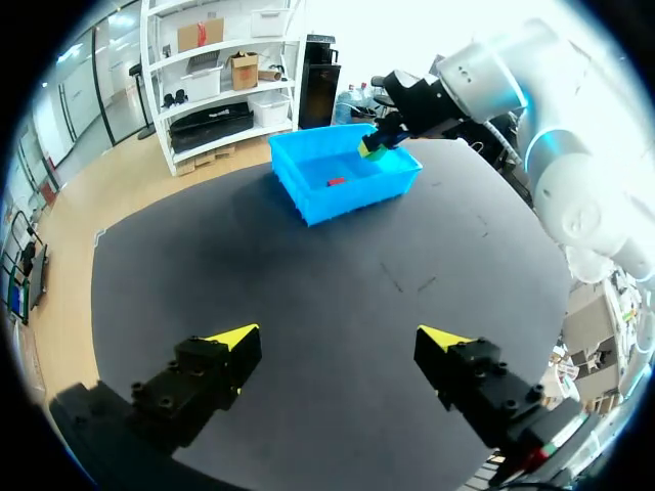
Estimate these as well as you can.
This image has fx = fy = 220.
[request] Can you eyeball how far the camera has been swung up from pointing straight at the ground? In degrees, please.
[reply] 34°
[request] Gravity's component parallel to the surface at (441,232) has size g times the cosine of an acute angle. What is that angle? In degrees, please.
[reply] 90°
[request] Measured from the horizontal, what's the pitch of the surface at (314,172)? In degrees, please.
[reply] 4°
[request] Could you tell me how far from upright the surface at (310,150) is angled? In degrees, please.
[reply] 6°
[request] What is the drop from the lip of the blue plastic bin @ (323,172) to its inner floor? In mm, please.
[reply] 68 millimeters
